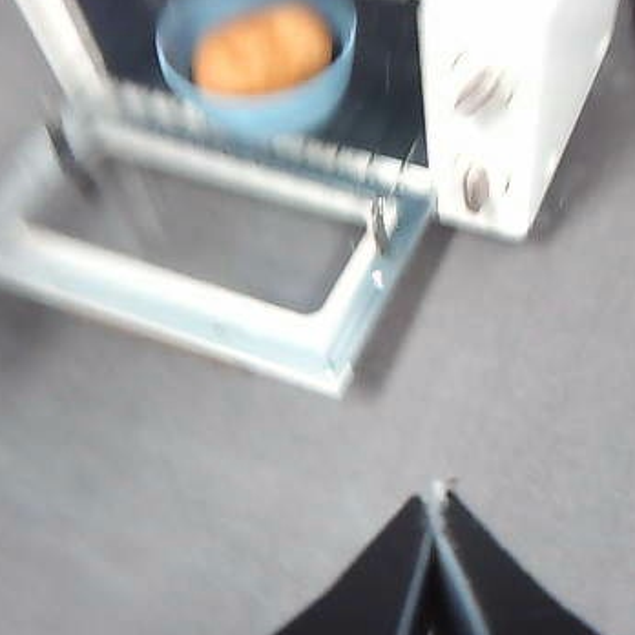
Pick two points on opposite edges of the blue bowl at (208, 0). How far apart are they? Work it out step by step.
Actual span ≈ 12.8 cm
Edge pixels: (156, 45), (350, 66)
Span in the image = √((350 − 156)² + (66 − 45)²) = 195 px
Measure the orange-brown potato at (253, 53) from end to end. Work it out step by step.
Actual span ≈ 9.2 cm
Edge pixels: (193, 72), (329, 31)
Span in the image = √((329 − 193)² + (72 − 31)²) = 142 px
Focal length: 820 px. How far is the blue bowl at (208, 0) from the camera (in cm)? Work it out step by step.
Distance = focal length × actual span / span in the image = 820 × 12.8 / 195 = 53.8 cm
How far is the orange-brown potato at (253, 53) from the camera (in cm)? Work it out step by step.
Distance = focal length × actual span / span in the image = 820 × 9.2 / 142 = 53.1 cm
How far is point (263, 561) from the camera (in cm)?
48.2
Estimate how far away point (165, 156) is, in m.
0.639
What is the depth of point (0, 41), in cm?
72.5
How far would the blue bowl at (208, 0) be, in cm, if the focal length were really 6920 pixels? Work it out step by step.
Distance = focal length × actual span / span in the image = 6920 × 12.8 / 195 = 454.2 cm
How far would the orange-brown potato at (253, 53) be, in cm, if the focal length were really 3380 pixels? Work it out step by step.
Distance = focal length × actual span / span in the image = 3380 × 9.2 / 142 = 219.0 cm
